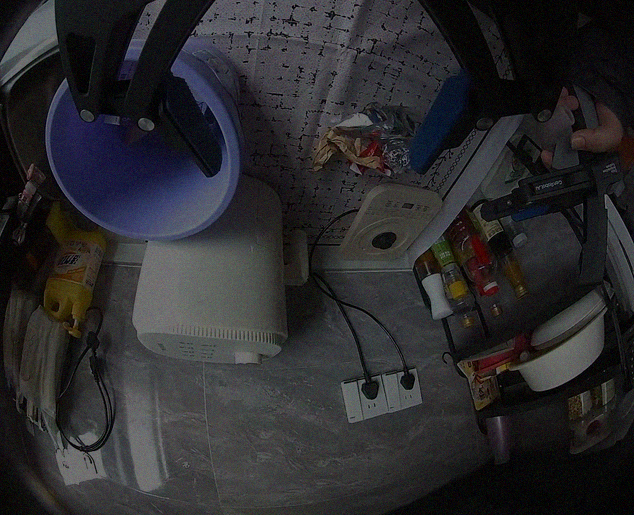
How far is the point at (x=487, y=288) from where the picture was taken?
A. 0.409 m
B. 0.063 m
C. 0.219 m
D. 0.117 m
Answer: A
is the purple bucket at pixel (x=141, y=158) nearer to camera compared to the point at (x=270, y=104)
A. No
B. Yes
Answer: B
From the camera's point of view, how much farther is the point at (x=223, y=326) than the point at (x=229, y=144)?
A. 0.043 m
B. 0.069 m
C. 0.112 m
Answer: B
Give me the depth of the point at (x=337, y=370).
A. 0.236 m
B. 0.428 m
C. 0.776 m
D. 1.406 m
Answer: B
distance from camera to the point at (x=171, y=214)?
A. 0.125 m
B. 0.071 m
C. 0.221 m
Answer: C
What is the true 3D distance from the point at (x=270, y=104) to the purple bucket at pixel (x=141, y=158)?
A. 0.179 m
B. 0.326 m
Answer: A
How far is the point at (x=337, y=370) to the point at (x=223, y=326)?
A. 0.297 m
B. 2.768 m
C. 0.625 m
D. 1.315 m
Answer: A
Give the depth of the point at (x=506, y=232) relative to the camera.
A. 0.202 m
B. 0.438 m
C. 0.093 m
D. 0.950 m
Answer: B
